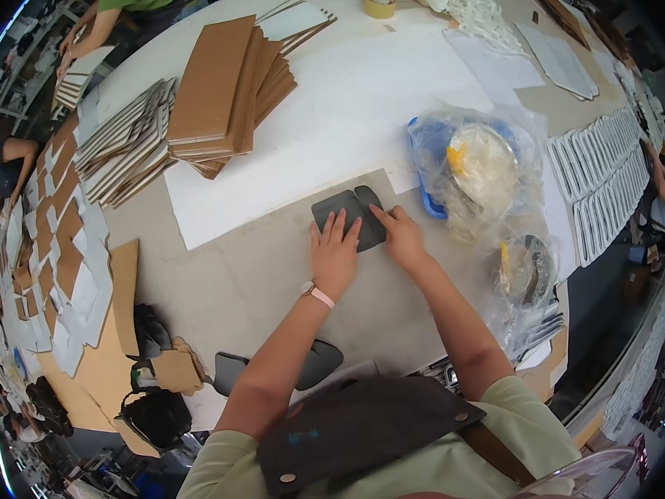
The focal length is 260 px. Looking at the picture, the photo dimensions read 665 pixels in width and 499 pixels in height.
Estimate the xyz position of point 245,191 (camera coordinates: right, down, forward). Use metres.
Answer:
(-0.184, -0.125, 0.512)

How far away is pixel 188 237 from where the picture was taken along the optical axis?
510mm

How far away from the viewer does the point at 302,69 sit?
492 millimetres

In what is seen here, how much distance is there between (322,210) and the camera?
50.3 cm

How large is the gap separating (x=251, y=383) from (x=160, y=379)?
16.08 inches

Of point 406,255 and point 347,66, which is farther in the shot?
point 347,66

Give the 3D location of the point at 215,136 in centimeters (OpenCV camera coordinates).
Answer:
(-18.9, -18.7, 35.8)

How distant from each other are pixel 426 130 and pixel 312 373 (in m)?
0.512

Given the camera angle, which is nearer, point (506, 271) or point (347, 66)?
point (506, 271)

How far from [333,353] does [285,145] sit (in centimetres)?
45.1

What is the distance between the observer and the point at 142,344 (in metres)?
0.462

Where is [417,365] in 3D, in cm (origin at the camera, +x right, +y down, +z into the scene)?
(19.5, 26.1, 51.4)

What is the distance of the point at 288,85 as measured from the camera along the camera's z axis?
47.2 cm

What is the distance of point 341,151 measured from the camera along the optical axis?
50.6cm

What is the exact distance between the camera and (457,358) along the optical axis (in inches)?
13.61

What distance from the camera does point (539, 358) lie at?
524mm

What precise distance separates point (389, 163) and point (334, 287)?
280mm

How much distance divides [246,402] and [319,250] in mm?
278

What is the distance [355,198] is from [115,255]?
0.641 m

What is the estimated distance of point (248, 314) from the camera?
0.511m
